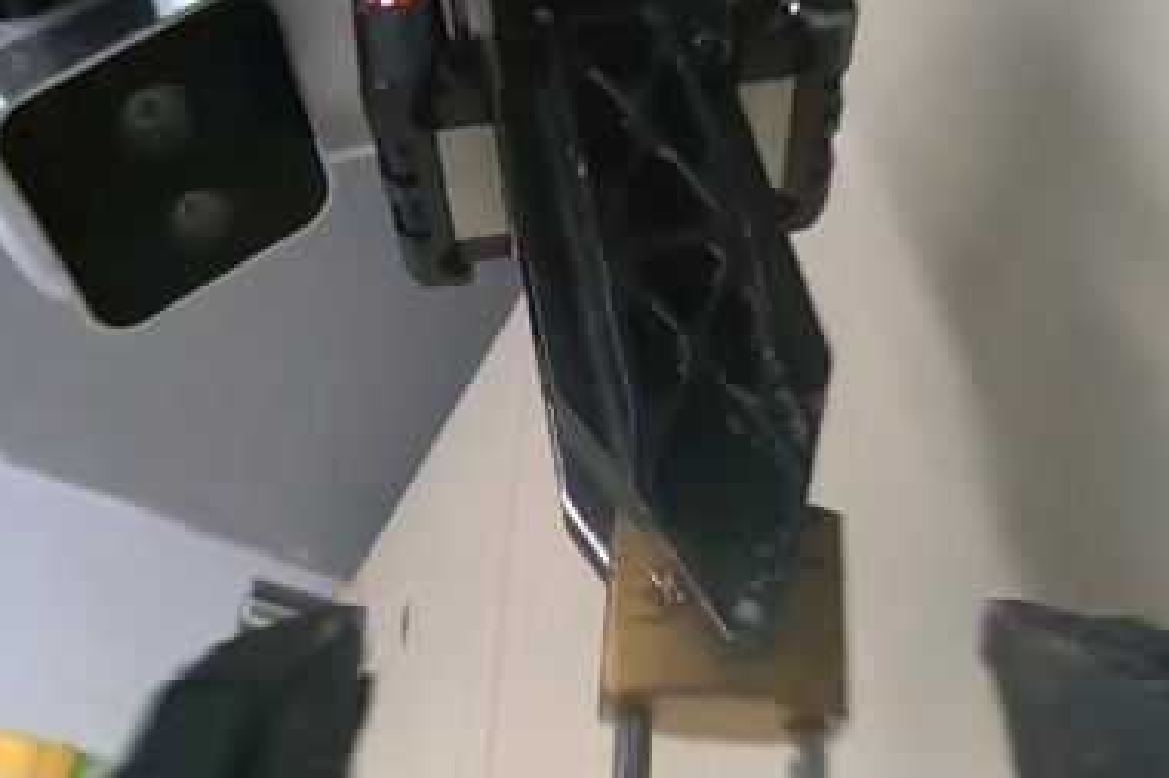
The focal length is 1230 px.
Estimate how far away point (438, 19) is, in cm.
16.0
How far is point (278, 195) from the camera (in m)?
0.200
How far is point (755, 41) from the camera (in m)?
0.161
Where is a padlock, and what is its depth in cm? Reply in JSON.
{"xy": [678, 678], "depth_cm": 11.1}
